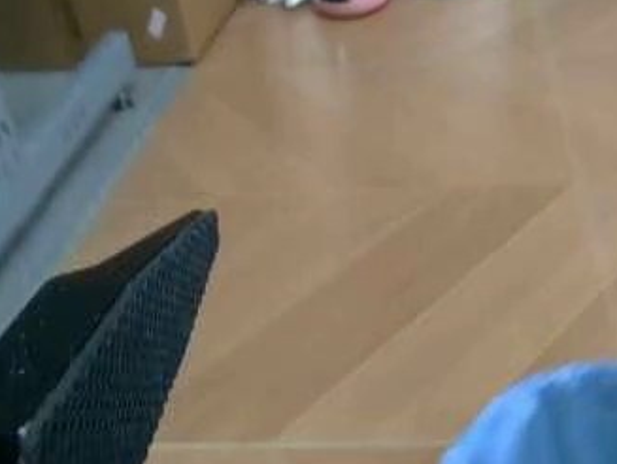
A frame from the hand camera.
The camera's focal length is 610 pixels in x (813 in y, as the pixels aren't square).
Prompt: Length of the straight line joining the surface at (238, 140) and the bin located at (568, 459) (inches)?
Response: 35.9 in

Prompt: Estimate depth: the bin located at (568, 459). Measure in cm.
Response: 37.8 cm

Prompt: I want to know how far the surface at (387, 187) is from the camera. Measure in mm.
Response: 1007 mm

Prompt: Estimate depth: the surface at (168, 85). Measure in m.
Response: 1.437 m

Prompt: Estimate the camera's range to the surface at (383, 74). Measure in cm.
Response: 129.1 cm

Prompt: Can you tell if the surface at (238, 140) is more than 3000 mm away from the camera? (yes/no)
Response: no

